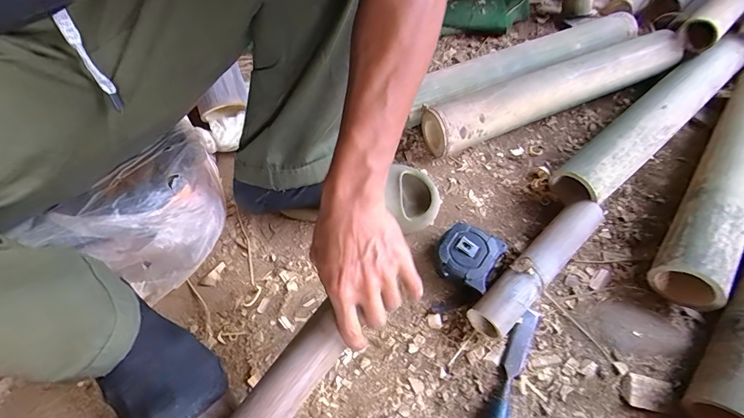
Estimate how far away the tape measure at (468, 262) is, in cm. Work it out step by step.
Edge pixels: (438, 241), (495, 269)
Actual size ≈ 8.6 cm
Apparent size = √((495 − 438)² + (269 − 241)²) = 64 px
Focal length ≈ 360 px
Depth = focal length × actual size / apparent size = 360 × 8.6 / 64 = 48.4 cm
